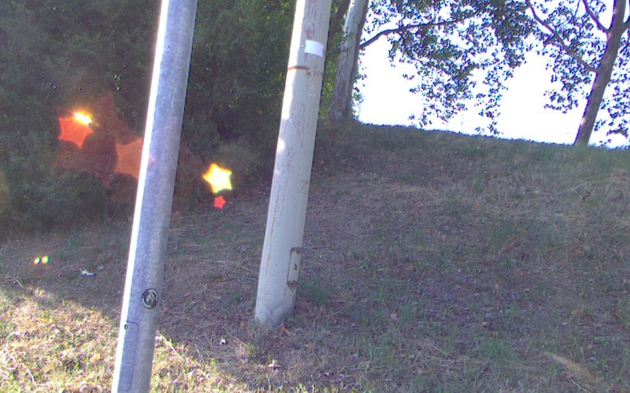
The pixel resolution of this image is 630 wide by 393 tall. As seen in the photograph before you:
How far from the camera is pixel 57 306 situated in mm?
6388

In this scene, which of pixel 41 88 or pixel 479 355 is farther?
pixel 41 88

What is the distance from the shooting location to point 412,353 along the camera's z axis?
5.11 meters

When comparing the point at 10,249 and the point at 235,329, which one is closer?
the point at 235,329

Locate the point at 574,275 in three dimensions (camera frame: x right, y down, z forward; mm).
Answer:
(2860, 847, 6885)

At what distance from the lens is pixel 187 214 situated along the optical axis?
9455 millimetres

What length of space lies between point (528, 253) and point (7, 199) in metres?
6.75

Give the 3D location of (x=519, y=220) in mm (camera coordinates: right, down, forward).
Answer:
(2720, 321, 8389)

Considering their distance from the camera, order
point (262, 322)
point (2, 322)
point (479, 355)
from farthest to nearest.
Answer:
point (2, 322) → point (262, 322) → point (479, 355)

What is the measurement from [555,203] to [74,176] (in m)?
6.85

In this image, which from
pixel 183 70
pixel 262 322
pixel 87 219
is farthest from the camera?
pixel 87 219

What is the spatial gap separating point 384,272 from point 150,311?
251 centimetres

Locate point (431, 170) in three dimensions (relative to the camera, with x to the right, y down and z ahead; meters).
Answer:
(2.08, -0.43, 11.26)

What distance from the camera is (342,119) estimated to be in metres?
14.1

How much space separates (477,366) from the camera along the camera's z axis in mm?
4846

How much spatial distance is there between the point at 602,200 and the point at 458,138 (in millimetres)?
4111

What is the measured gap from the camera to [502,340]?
5.41m

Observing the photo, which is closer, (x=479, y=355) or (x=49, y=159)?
(x=479, y=355)

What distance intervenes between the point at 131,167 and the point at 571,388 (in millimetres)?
7086

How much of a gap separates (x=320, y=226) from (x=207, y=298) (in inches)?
111

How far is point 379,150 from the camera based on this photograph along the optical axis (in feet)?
40.4

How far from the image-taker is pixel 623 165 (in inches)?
415

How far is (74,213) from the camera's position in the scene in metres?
9.05
